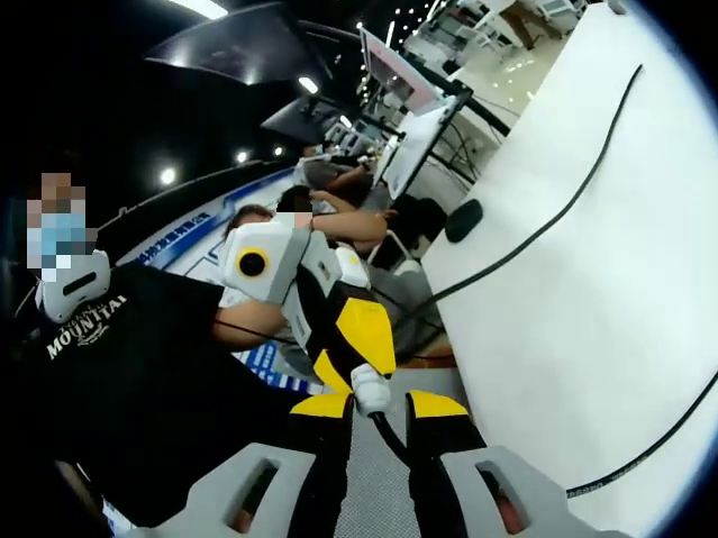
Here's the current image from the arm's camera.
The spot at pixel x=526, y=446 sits 13.4 centimeters from the camera.
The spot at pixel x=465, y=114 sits 137.8 centimeters from the camera.
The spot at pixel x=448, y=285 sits 40.6 centimeters from the camera.
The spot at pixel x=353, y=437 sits 24.2 centimeters from the camera.
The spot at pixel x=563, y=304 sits 17.8 centimeters from the camera.
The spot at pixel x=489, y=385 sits 22.4 centimeters from the camera.
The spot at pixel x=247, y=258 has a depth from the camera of 17.5 centimeters.
